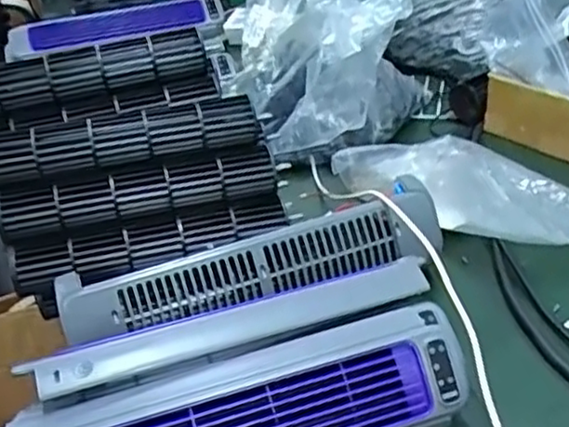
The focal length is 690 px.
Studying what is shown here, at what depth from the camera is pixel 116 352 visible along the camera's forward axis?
0.436m

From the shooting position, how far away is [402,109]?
2.547 feet

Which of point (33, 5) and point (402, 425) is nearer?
point (402, 425)

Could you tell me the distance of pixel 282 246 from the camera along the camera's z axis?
529mm

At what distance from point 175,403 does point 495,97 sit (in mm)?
507

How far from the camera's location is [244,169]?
22.36 inches

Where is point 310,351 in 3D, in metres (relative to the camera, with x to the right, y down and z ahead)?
(0.017, 0.090, 0.449)

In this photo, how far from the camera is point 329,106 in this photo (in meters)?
0.707

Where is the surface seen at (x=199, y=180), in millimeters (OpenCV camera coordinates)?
(-70, -27, 559)

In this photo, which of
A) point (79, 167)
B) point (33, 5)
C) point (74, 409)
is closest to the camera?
point (74, 409)

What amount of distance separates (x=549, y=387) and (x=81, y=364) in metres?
0.317

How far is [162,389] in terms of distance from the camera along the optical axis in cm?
42.8

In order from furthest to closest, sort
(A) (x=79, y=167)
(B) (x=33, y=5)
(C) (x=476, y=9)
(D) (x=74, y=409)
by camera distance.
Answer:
(B) (x=33, y=5) → (C) (x=476, y=9) → (A) (x=79, y=167) → (D) (x=74, y=409)

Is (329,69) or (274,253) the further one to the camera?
(329,69)

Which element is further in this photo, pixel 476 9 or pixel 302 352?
pixel 476 9

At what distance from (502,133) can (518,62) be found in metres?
0.078

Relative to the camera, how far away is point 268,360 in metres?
0.446

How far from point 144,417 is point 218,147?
225 mm

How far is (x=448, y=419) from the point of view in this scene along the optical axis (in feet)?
1.451

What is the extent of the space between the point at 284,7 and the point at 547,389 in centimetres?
57.4

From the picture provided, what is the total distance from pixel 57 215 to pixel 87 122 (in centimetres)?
7.5

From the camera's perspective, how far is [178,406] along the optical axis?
16.34 inches

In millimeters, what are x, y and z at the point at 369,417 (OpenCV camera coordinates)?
(54, 128, 434)
